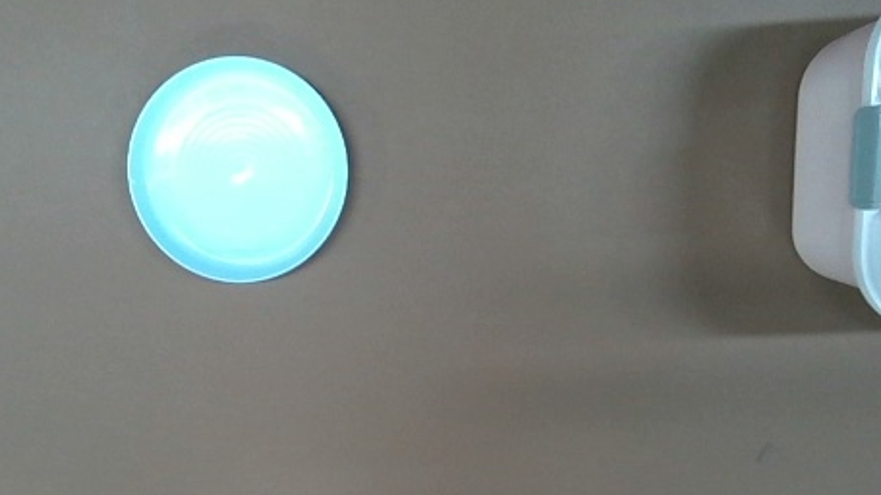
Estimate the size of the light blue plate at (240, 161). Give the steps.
Physical size ≈ 18.3 cm
Edge pixels: (237, 57), (237, 281)
Apparent size = 281 - 57 = 224 px
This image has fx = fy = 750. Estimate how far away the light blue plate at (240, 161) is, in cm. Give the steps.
Distance = focal length · physical size / apparent size = 750 · 18.3 / 224 = 61.3 cm
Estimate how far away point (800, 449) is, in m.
0.664
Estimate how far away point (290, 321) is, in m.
0.660
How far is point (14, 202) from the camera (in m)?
0.649
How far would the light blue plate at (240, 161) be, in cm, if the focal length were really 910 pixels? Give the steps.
Distance = focal length · physical size / apparent size = 910 · 18.3 / 224 = 74.3 cm
